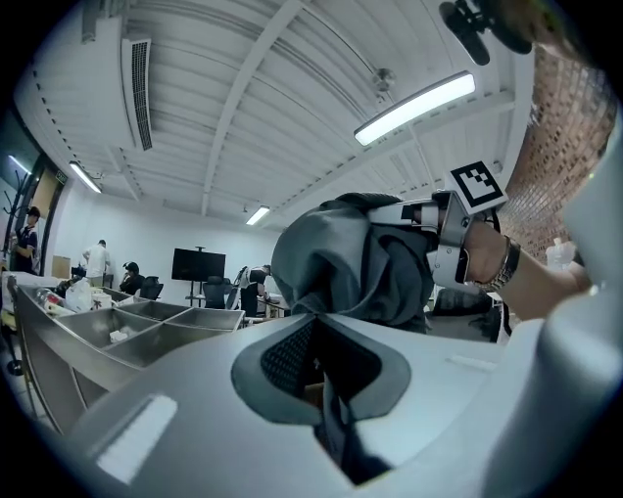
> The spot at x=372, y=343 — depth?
6.3 cm
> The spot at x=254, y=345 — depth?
6.3 cm
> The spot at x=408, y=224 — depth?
13.6 cm
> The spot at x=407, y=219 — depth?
13.7 cm
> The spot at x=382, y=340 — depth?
6.3 cm
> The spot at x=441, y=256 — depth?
11.9 cm
